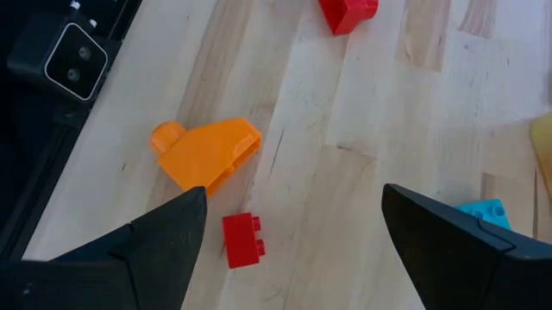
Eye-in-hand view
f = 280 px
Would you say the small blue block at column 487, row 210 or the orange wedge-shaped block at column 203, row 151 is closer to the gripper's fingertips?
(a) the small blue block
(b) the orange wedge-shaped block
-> b
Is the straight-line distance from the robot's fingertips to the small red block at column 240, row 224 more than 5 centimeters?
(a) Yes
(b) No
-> a
